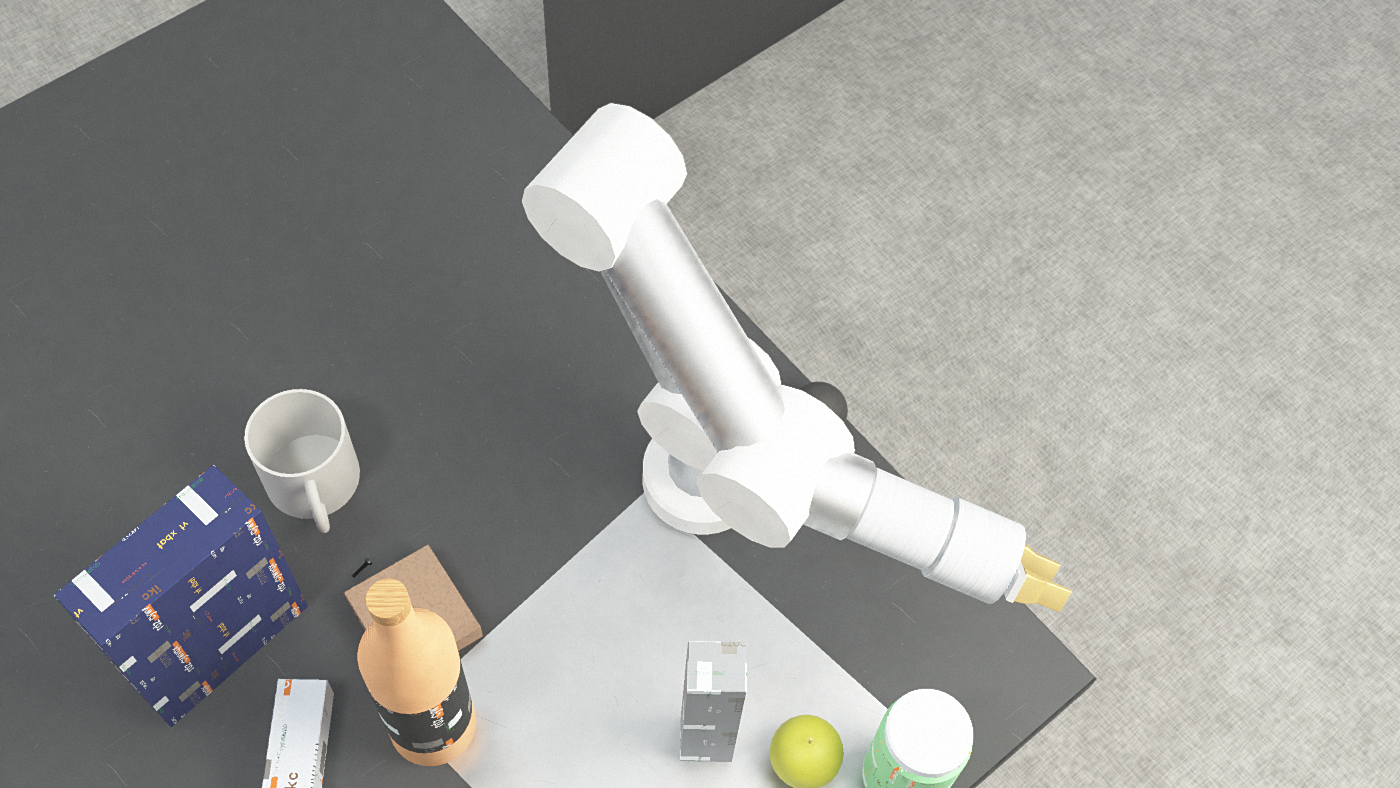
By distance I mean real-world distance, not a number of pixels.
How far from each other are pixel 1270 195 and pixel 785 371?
1327 millimetres

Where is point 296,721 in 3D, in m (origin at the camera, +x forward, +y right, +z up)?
(1.350, -0.345, -0.280)

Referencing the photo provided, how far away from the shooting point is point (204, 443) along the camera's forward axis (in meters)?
1.516

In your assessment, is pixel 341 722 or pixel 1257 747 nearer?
pixel 341 722

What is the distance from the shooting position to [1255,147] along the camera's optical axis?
2.609 meters

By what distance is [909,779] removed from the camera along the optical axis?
1.268 m

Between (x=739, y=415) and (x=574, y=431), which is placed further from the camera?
(x=574, y=431)

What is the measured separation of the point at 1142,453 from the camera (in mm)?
2324

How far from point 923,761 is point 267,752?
55.1cm

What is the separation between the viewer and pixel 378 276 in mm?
1615

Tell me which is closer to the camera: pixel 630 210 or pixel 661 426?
pixel 630 210

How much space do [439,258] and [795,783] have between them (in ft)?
2.143

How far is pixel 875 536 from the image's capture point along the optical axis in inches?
47.98

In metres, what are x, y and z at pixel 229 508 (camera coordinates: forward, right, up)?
(1.256, -0.375, -0.091)

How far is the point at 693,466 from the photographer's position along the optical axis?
4.521ft

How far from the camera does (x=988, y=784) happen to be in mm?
2077

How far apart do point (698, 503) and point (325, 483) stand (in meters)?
0.342

